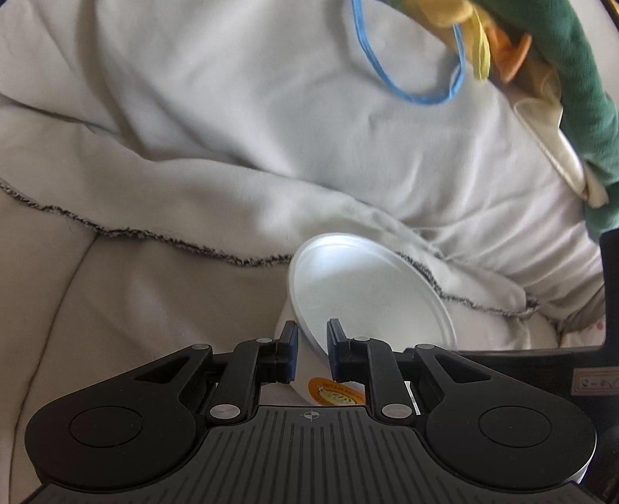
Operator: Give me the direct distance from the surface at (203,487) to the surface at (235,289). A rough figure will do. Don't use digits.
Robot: Nine inches.
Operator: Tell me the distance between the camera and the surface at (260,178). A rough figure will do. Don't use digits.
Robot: Twelve inches.
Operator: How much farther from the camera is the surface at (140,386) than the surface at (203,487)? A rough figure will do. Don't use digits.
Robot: One inch.
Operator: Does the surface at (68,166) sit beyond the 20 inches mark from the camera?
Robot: No.
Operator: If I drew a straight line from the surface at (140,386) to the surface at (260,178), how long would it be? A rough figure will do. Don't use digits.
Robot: Eleven inches.
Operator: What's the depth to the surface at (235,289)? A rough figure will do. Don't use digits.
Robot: Ten inches.
